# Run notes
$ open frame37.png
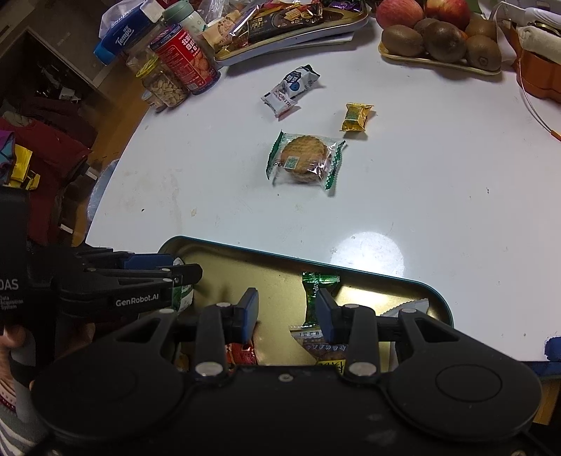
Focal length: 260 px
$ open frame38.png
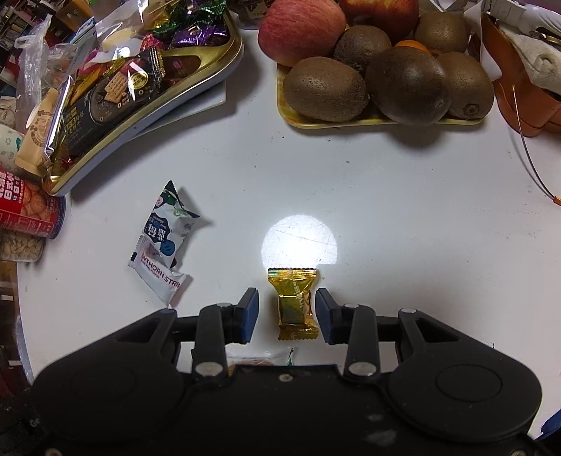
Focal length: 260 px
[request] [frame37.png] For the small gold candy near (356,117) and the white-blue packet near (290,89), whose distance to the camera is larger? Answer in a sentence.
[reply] Of the small gold candy near (356,117) and the white-blue packet near (290,89), the one farther from the camera is the white-blue packet.
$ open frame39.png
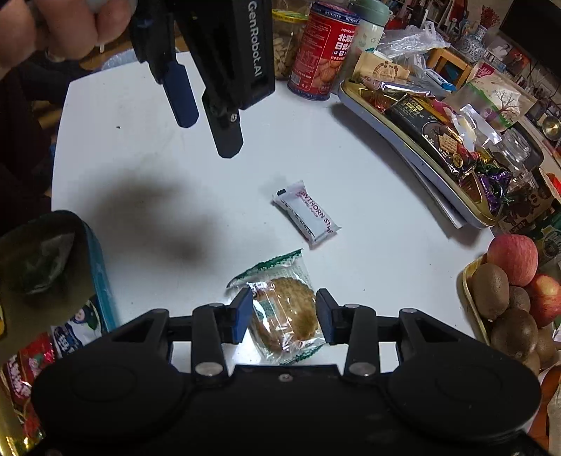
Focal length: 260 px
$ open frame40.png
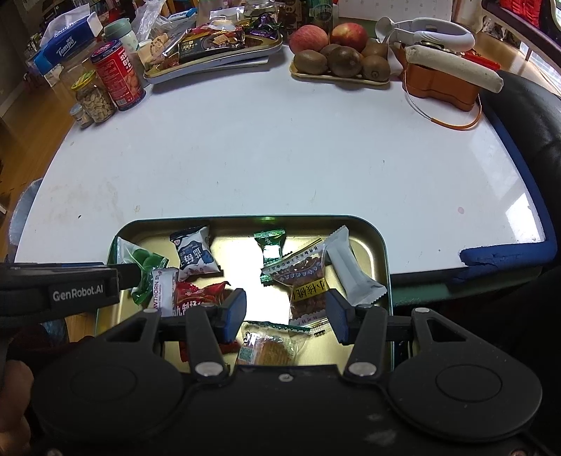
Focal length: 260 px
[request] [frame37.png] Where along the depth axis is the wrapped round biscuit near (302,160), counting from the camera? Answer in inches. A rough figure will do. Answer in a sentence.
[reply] Seen from the camera, the wrapped round biscuit near (302,160) lies at a depth of 10 inches.
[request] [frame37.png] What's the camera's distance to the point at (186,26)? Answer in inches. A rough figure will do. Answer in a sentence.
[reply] Relative to the camera, the point at (186,26) sits at a depth of 15 inches.
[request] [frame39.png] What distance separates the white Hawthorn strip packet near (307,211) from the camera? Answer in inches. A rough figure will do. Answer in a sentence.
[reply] The camera is separated from the white Hawthorn strip packet near (307,211) by 9 inches.
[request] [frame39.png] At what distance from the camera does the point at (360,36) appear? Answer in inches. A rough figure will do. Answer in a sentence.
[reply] The distance from the camera to the point at (360,36) is 13 inches.
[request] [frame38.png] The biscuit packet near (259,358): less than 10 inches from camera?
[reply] Yep.
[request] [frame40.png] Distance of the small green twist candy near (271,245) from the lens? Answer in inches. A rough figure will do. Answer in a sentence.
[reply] Relative to the camera, the small green twist candy near (271,245) sits at a depth of 11 inches.
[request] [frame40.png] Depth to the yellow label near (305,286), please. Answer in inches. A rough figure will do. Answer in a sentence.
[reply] The yellow label near (305,286) sits 9 inches from the camera.
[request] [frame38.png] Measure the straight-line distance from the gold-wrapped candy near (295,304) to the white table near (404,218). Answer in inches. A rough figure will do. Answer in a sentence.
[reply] distance from the gold-wrapped candy near (295,304) to the white table near (404,218) is roughly 4 inches
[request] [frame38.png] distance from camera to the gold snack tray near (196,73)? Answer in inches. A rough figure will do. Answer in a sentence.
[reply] The gold snack tray near (196,73) has a depth from the camera of 7 inches.
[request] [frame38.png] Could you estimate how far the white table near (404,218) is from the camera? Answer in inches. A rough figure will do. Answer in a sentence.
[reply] The distance between the camera and the white table near (404,218) comes out to 7 inches.
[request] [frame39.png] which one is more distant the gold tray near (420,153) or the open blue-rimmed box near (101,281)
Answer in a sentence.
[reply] Between the gold tray near (420,153) and the open blue-rimmed box near (101,281), the object deeper in the scene is the gold tray.
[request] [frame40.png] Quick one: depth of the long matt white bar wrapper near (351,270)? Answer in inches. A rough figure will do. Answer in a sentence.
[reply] Seen from the camera, the long matt white bar wrapper near (351,270) lies at a depth of 9 inches.
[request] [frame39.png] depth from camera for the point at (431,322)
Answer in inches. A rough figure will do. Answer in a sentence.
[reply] Relative to the camera, the point at (431,322) sits at a depth of 3 inches.
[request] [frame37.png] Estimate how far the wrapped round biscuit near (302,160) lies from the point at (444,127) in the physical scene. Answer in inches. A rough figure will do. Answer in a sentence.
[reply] The distance from the point at (444,127) to the wrapped round biscuit near (302,160) is 7 inches.
